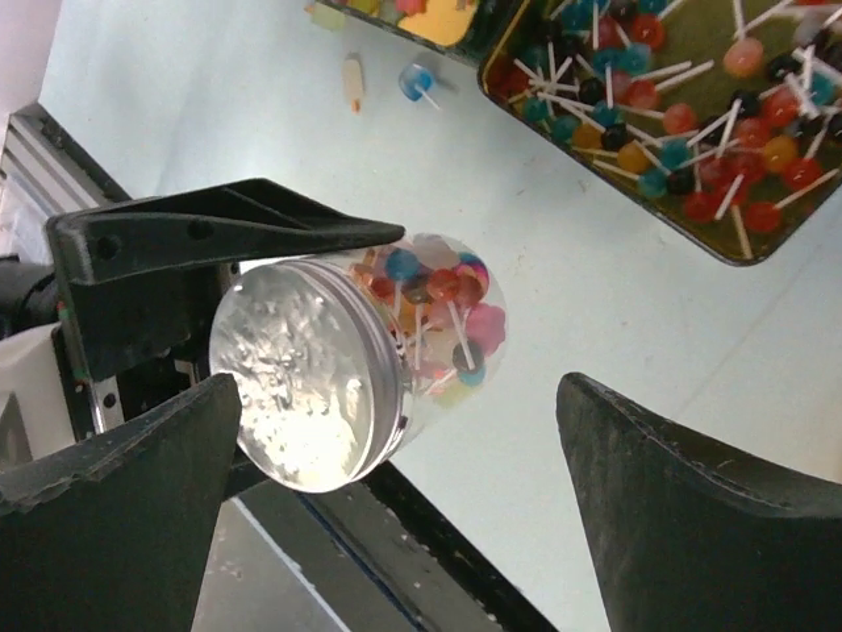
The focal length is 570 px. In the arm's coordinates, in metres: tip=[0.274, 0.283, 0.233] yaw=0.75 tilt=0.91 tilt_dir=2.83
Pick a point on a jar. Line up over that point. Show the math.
Jar: pixel (357, 345)
Spot straight below the gripper: (490, 348)
Error right in the picture ≈ -0.021 m
Error up in the picture ≈ 0.006 m
Picture right, in the arm's axes = (cos(yaw), sin(yaw)) = (cos(0.75), sin(0.75)) = (0.732, 0.682)
Picture up, in the arm's axes = (-sin(yaw), cos(yaw)) = (-0.682, 0.732)
Move = error right × picture right + error up × picture up = -0.021 × (0.732, 0.682) + 0.006 × (-0.682, 0.732) = (-0.019, -0.010) m
New position = tip + move = (0.274, 0.283) + (-0.019, -0.010) = (0.255, 0.273) m
Length of the move = √((-0.019)² + (-0.010)²) = 0.021 m
Lined up before moving (within 0.02 m)? 0.021 ≥ 0.02, so no
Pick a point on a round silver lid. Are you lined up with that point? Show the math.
Round silver lid: pixel (290, 348)
Spot straight below the gripper: (490, 348)
Error right in the picture ≈ -0.053 m
Error up in the picture ≈ 0.002 m
Picture right, in the arm's axes = (cos(yaw), sin(yaw)) = (cos(0.75), sin(0.75)) = (0.732, 0.682)
Picture up, in the arm's axes = (-sin(yaw), cos(yaw)) = (-0.682, 0.732)
Move = error right × picture right + error up × picture up = -0.053 × (0.732, 0.682) + 0.002 × (-0.682, 0.732) = (-0.040, -0.035) m
New position = tip + move = (0.274, 0.283) + (-0.040, -0.035) = (0.234, 0.248) m
Length of the move = √((-0.040)² + (-0.035)²) = 0.053 m
Lined up (within 0.02 m)? 0.053 ≥ 0.02, so no
